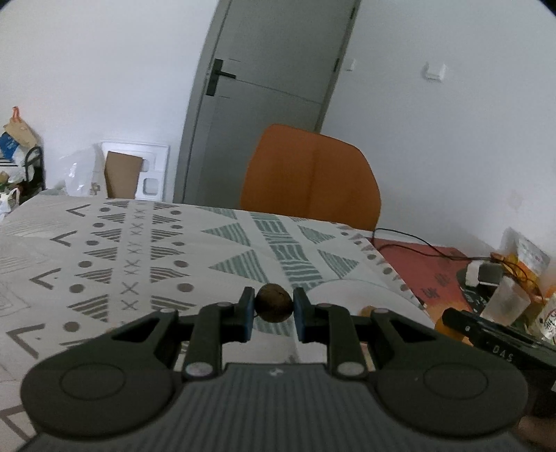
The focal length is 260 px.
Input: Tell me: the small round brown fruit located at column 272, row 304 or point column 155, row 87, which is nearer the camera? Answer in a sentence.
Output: Looking at the small round brown fruit located at column 272, row 304 and point column 155, row 87, what sits nearer the lens is the small round brown fruit located at column 272, row 304.
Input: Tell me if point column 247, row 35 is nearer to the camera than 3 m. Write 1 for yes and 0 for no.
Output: 1
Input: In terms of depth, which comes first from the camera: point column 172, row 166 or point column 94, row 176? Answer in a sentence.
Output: Between point column 172, row 166 and point column 94, row 176, the one more in the foreground is point column 94, row 176.
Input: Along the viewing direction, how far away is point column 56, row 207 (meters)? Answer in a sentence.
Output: Point column 56, row 207 sits 0.33 m from the camera.
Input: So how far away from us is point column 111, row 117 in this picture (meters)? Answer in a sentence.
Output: The distance from the camera to point column 111, row 117 is 1.24 m.
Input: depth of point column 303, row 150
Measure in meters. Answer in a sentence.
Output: Seen from the camera, point column 303, row 150 lies at a depth of 0.77 m.
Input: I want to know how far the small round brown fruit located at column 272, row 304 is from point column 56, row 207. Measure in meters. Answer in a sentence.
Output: Taking depth into account, the small round brown fruit located at column 272, row 304 and point column 56, row 207 are 0.43 m apart.
